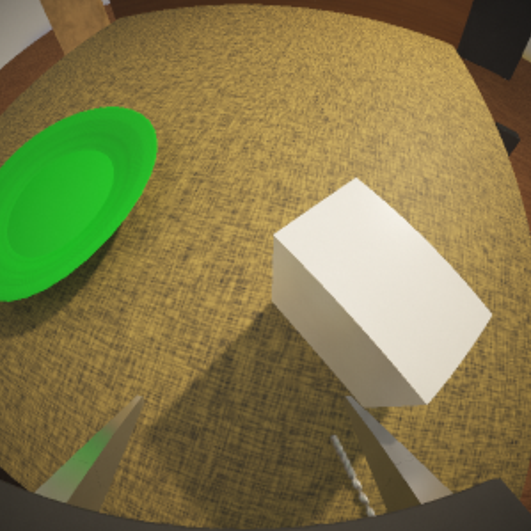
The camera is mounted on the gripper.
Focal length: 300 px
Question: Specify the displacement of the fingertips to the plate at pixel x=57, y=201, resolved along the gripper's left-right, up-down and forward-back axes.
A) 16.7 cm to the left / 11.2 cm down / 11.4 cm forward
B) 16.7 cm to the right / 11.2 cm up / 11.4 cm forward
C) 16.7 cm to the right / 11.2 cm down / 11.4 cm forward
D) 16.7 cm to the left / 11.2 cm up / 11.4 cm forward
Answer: D

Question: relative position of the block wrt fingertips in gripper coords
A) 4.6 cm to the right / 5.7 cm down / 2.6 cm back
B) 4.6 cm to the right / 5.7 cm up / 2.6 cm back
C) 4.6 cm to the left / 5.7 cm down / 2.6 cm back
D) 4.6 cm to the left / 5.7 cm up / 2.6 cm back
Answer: B

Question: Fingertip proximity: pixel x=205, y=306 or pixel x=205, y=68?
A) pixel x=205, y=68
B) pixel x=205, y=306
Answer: B

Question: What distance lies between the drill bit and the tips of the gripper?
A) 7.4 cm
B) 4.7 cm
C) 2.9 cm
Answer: A

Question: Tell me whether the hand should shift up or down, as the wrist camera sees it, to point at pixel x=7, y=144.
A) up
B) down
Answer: A

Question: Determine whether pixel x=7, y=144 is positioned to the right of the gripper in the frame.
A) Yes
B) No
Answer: B

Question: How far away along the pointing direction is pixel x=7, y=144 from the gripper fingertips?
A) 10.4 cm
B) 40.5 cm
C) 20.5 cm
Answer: C

